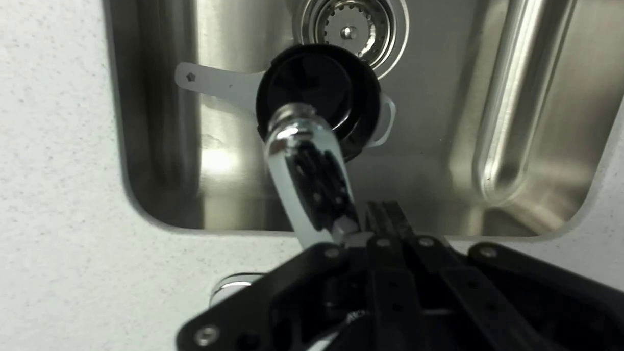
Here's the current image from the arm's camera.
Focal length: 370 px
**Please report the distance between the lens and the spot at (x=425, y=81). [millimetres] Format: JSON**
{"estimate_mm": 425}

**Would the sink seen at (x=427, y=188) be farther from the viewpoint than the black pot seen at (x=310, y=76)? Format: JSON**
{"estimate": true}

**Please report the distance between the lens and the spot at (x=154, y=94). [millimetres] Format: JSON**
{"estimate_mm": 355}

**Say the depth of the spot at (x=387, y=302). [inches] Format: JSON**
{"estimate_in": 3.6}

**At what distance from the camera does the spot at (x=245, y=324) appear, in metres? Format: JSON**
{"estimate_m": 0.089}

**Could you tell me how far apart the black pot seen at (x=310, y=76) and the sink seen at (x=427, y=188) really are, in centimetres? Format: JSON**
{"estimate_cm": 21.4}

